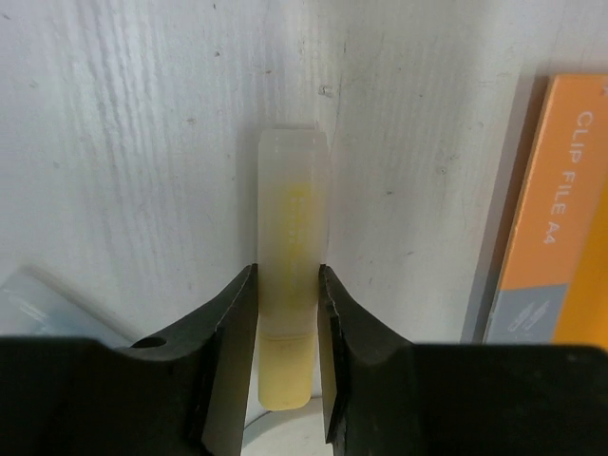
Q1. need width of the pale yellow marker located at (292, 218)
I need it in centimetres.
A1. 2.3

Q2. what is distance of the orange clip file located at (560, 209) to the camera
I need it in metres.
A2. 0.149

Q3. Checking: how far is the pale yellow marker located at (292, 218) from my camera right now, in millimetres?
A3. 133

